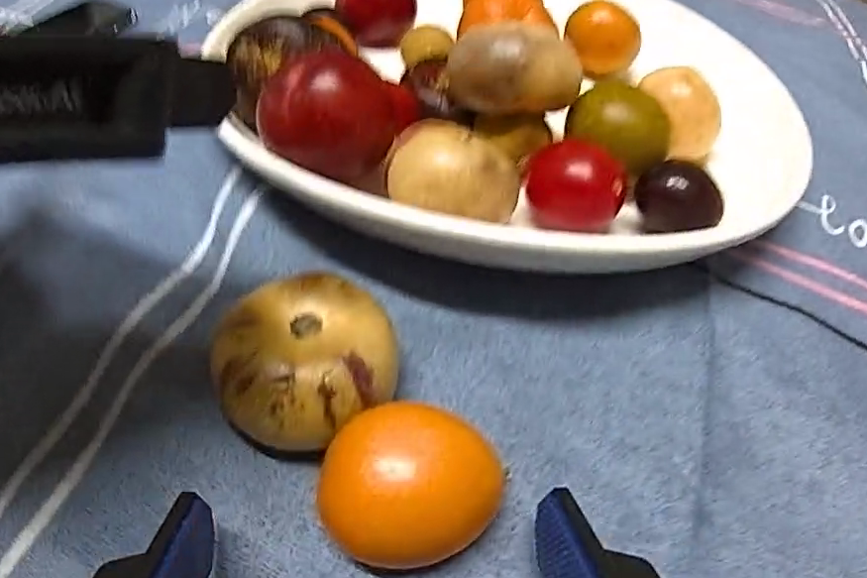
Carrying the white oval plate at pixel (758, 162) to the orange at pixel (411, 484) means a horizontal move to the left in the frame.
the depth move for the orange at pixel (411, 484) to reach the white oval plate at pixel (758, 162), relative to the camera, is farther
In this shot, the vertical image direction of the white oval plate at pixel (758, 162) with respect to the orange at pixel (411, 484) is up.
